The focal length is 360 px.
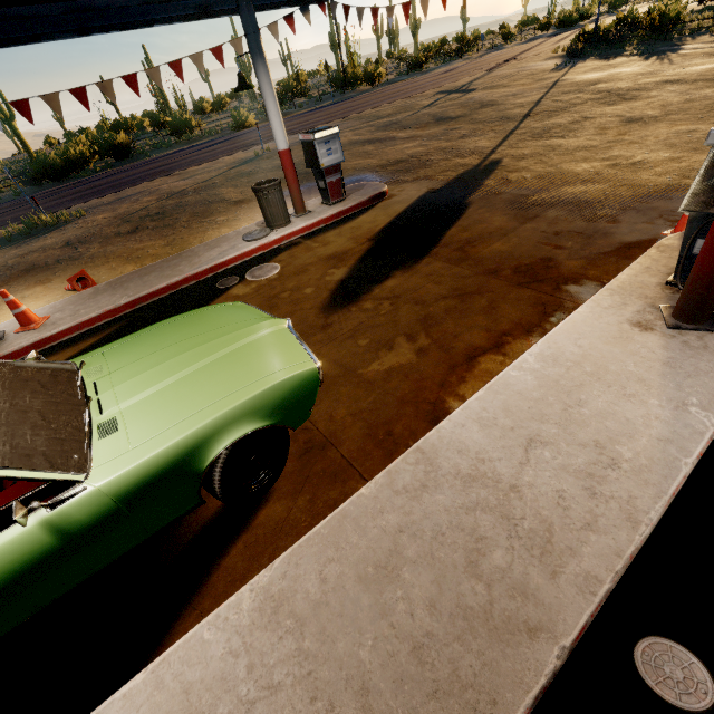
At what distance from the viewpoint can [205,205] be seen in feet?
35.9

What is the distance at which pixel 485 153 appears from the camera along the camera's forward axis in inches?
405

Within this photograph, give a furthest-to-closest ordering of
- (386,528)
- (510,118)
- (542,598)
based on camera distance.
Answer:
(510,118)
(386,528)
(542,598)

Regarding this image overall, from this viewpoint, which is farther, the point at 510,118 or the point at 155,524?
the point at 510,118

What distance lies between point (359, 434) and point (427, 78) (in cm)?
3269

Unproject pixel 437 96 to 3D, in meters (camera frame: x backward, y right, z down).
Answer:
(-19.19, 4.35, -14.00)

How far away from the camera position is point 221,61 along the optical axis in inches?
319

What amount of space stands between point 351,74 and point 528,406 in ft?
127

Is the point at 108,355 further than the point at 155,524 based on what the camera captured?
Yes

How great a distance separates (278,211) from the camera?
773 cm

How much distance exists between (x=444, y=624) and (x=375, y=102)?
84.4 feet

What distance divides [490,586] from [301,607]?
1.15 meters

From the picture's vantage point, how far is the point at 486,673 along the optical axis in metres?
1.84

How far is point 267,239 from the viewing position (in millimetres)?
7543

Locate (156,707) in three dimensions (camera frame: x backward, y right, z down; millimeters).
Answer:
(-1966, -1103, 1932)

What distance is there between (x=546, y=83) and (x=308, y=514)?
69.3ft

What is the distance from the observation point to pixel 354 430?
3.46 m

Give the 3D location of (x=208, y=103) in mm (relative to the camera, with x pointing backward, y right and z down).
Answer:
(-42719, -17822, -30370)

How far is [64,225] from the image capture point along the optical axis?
11.8m

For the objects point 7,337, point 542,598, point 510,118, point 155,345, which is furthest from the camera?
point 510,118

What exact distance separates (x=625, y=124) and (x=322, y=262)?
995cm

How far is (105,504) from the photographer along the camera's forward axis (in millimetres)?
2260
